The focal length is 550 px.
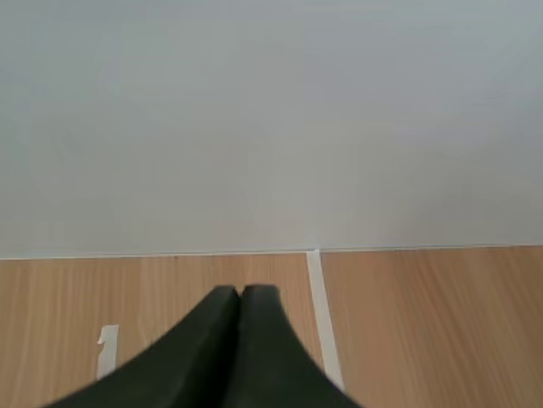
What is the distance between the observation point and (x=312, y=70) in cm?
31.7

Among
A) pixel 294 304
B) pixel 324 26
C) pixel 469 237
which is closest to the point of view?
pixel 324 26

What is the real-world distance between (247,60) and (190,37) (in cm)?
3.5

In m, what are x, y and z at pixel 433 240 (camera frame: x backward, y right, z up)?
(-0.497, 0.148, -0.033)

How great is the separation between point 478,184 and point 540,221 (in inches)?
4.11

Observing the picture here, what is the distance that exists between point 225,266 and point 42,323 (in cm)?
14.3

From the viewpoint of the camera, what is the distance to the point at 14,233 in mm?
424

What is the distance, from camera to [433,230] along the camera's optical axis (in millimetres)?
482

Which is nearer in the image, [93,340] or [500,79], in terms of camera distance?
[500,79]

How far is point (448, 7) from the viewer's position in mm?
289

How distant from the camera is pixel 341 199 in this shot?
0.43 m

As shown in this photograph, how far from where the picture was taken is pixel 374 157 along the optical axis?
0.39 metres

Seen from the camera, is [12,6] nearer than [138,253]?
Yes

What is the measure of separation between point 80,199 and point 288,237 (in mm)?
167

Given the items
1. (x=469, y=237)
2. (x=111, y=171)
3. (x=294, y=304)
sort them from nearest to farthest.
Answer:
1. (x=111, y=171)
2. (x=294, y=304)
3. (x=469, y=237)

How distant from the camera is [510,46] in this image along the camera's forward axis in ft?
1.04

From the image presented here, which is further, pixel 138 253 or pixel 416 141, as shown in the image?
pixel 138 253

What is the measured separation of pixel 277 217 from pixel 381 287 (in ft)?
0.37

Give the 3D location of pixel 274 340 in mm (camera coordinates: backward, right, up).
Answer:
(-92, 1, -22)

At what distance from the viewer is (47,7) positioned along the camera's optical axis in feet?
0.88

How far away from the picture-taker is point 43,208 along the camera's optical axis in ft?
1.32

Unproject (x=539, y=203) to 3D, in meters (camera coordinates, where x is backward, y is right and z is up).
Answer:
(-0.465, 0.232, 0.000)

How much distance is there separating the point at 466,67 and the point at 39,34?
0.795 ft
